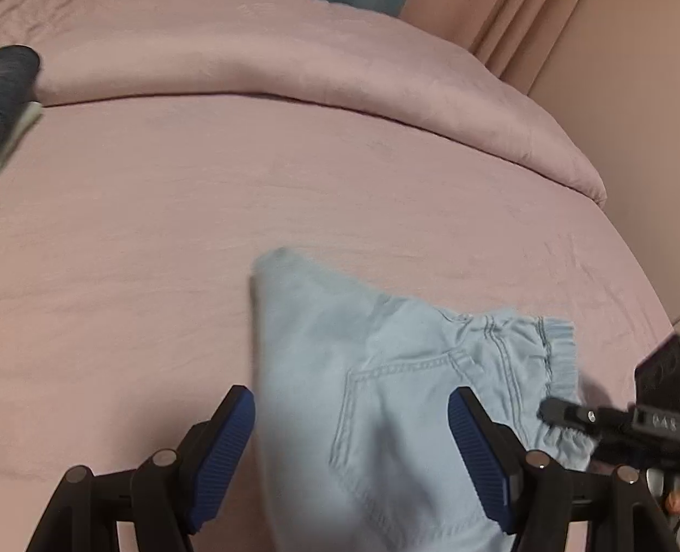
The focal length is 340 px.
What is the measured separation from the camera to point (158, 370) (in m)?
0.145

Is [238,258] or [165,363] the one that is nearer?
[165,363]

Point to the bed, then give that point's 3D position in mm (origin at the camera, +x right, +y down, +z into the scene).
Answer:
(190,223), at (-102, -37, 213)

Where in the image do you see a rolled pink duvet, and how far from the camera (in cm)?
[301,57], 34.4 cm

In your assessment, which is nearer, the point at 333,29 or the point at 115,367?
the point at 115,367

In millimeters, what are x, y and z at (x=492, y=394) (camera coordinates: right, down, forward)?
(91, 70, 177)

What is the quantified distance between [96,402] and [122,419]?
18 millimetres

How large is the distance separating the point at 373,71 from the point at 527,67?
3.574 ft

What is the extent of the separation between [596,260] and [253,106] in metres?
0.520

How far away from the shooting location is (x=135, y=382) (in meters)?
0.137

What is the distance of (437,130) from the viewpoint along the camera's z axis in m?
0.439

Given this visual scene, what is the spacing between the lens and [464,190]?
0.371 meters

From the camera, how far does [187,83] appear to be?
1.023ft

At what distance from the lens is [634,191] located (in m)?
0.752

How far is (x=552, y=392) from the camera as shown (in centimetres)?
18.7

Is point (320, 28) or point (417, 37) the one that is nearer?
point (320, 28)

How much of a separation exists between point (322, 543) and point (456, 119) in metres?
0.505

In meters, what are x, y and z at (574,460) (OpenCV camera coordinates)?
(0.155, 0.119, 0.158)

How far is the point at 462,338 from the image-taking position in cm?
19.4
